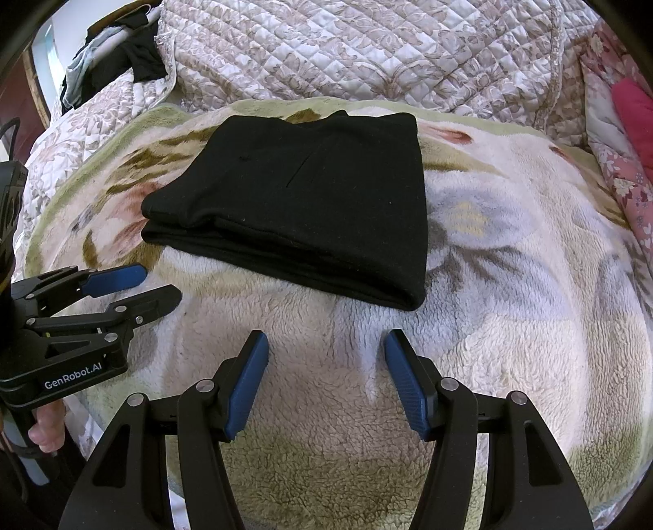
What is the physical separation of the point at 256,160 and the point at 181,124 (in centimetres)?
24.3

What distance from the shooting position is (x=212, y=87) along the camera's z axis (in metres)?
0.330

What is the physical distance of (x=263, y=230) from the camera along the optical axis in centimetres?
11.7

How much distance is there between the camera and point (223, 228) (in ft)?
0.429

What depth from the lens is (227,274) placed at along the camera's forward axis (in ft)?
0.455

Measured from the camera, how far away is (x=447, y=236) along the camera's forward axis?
13.3cm

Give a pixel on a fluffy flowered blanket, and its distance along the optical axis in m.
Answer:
[510, 285], 0.105 m

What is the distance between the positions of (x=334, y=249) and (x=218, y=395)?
0.240 ft

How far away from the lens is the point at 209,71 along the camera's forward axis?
11.91 inches

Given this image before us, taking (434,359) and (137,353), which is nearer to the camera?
(434,359)

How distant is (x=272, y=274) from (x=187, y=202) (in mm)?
72

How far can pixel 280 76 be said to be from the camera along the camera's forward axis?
302 millimetres

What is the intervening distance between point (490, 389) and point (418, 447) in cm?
3.9

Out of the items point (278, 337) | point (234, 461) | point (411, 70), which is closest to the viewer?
point (234, 461)

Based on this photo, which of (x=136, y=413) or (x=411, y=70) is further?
(x=411, y=70)

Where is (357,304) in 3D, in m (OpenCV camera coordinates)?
(0.015, 0.015, 0.115)

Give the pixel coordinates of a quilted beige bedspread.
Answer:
(367, 53)

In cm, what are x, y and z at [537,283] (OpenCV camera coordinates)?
(11.9, 0.6, 10.2)

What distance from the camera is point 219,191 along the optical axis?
0.450 ft
